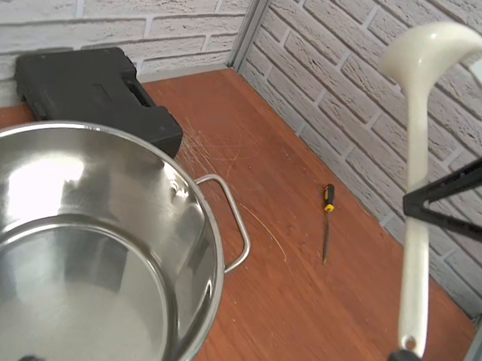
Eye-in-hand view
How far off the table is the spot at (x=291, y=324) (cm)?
0.0 cm

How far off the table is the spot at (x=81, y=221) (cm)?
2.3 cm

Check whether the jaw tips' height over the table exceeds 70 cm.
Nope

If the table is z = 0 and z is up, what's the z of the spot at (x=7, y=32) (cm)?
9.1 cm

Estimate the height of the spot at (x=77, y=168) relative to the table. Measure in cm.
10.3 cm

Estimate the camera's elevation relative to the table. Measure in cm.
45.4 cm

